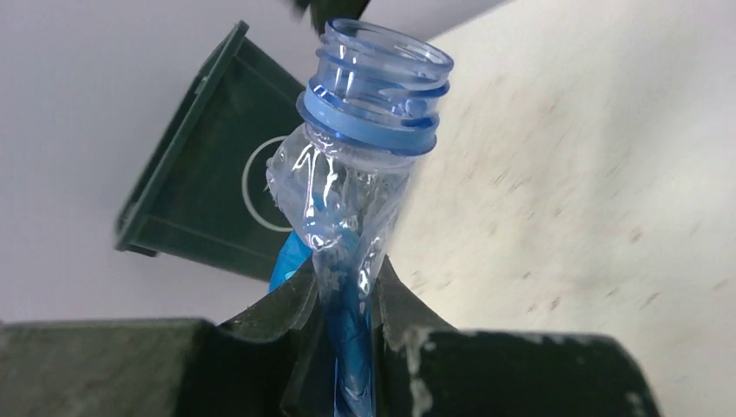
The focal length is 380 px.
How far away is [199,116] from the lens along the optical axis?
43.2cm

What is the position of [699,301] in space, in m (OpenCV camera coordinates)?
(0.260, 0.069, 0.290)

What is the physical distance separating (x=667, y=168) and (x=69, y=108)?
31.11 inches

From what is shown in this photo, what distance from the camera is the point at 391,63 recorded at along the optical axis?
8.4 cm

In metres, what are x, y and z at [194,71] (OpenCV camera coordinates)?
(-0.312, -0.257, 0.680)

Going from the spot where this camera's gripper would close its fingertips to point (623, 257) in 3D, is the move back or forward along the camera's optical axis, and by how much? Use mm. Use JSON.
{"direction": "forward", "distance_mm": 194}

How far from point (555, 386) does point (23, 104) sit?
0.756 metres

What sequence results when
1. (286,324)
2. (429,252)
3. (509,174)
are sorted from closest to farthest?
(286,324) → (509,174) → (429,252)

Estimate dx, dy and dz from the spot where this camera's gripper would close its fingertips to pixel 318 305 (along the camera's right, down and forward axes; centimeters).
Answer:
(-0.6, 0.5, -5.8)

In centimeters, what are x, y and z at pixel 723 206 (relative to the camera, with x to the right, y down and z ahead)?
(29.3, -0.6, 30.4)

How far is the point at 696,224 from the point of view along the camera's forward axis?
0.312 m

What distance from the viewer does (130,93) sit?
24.63 inches

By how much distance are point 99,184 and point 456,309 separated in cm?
58.7

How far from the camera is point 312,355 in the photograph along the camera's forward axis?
0.257 feet

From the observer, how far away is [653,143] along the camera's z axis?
365mm

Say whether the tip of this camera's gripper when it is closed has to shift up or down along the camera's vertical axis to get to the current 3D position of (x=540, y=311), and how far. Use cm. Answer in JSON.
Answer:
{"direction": "down", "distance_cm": 8.3}

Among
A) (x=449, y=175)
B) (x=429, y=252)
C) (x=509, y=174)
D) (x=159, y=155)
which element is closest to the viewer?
(x=509, y=174)

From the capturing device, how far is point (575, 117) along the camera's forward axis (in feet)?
1.458

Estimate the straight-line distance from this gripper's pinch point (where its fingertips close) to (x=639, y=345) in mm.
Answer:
293

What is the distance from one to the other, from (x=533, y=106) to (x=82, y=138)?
68.1 centimetres

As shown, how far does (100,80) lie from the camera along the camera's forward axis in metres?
0.600

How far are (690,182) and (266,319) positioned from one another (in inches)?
15.71

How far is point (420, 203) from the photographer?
59.3 cm

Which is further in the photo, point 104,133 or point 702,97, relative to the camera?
point 104,133

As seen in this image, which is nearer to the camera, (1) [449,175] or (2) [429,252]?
(2) [429,252]

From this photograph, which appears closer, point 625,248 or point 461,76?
point 625,248
